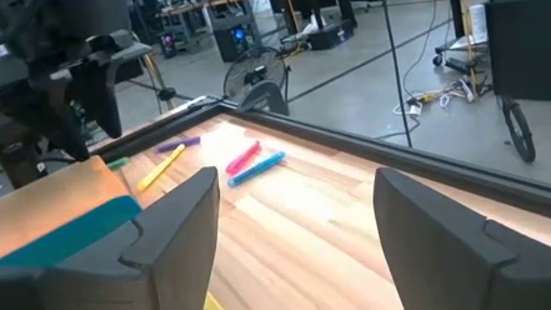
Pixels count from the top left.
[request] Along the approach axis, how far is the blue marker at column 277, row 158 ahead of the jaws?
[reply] About 0.400 meters along the axis.
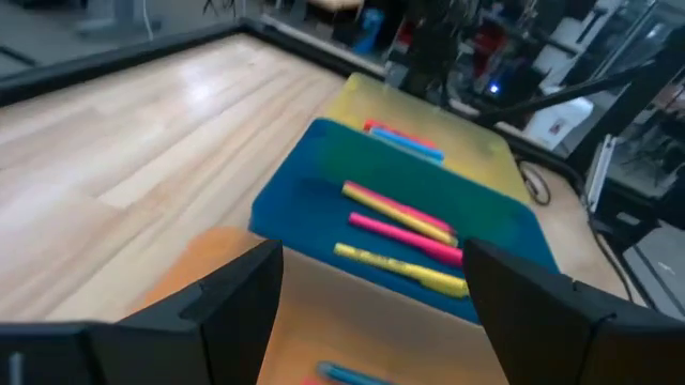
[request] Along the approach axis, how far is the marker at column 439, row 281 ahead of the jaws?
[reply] About 0.183 meters along the axis.
